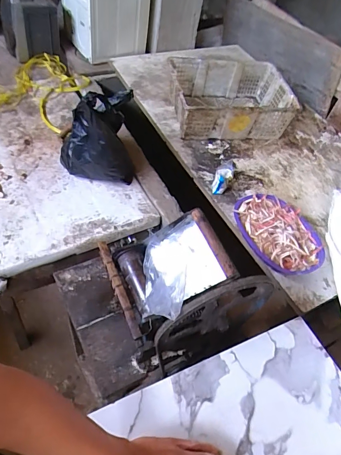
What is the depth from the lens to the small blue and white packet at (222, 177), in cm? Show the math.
Edge pixels: (229, 160), (218, 194)
True span across the view ≈ 12.6 cm
Span in pixels = √((229 - 218)² + (194 - 160)²) = 36 px
Focal length ≈ 350 px
Depth = focal length × true span / span in pixels = 350 × 12.6 / 36 = 122.5 cm
